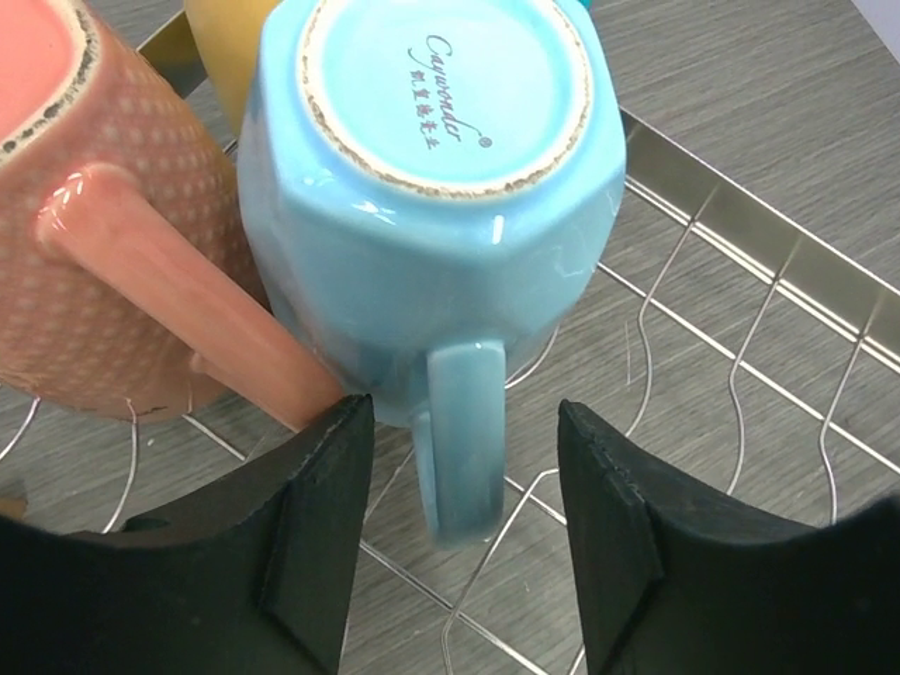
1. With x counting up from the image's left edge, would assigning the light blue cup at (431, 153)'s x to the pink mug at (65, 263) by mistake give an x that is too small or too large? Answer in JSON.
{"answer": "too large"}
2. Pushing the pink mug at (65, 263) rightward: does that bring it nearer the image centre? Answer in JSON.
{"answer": "yes"}
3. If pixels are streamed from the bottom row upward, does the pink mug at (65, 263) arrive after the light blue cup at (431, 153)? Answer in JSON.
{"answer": "no"}
